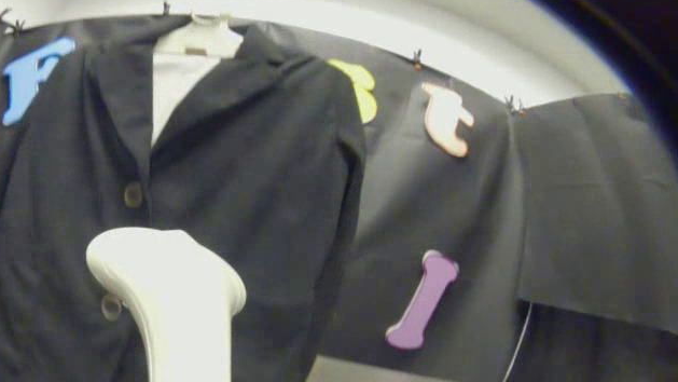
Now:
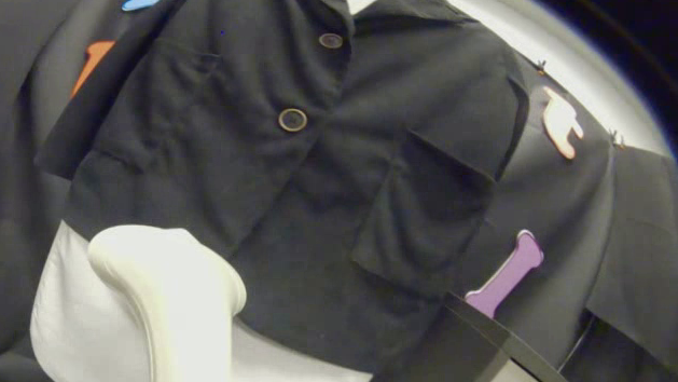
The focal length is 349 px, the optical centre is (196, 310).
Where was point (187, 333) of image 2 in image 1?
moved
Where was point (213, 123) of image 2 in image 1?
[56, 320]
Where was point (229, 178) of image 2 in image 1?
[80, 370]
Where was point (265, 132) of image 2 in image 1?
[97, 321]
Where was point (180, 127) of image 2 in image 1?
[33, 327]
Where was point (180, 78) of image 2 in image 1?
[21, 275]
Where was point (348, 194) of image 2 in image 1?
hidden
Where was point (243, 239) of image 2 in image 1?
out of view
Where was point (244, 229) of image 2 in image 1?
out of view
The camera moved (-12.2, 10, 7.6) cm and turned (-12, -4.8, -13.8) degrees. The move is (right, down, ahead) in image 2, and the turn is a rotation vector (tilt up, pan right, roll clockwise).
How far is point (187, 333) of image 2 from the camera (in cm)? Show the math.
Same point in image 1: it moved, so can't triangulate
Depth ≈ 13.8 cm
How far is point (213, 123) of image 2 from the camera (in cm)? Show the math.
Same point in image 1: (56, 320)
Lens distortion: too large to triangulate
Depth ≈ 26.7 cm
